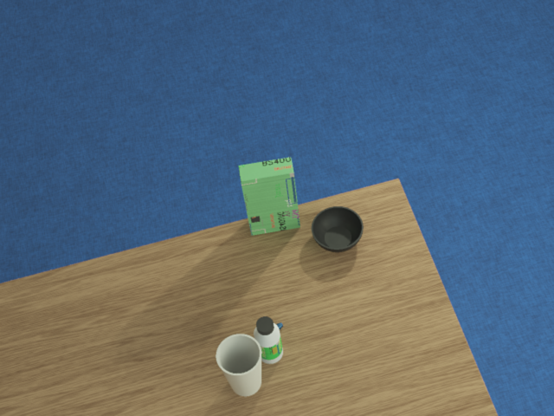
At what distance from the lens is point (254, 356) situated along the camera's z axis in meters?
1.71

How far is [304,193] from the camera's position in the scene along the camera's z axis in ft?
9.23

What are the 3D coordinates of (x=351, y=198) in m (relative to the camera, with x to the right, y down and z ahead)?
(0.147, -0.018, 1.950)

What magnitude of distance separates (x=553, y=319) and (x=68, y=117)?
154.7cm

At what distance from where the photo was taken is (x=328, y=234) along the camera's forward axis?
1902 mm

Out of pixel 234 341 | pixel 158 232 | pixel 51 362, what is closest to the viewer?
pixel 234 341

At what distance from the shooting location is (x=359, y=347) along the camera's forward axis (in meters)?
1.76

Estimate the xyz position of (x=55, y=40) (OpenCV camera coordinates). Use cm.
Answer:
(-72.3, -54.8, 325.6)

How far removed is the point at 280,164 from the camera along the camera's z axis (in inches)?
70.57

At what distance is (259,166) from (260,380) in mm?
380

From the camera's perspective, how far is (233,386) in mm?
1702

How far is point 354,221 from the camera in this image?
189.4 centimetres

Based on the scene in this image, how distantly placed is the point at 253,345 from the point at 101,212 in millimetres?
1260

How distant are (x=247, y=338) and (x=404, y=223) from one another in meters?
0.42

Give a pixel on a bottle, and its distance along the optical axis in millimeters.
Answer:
[268, 340], 1697 millimeters

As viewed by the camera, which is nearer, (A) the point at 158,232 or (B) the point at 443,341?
(B) the point at 443,341

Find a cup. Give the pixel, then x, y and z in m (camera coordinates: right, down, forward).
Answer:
(241, 360), at (-0.063, 0.266, 1.735)

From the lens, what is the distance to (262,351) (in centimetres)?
172.6

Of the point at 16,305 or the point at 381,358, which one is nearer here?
the point at 381,358
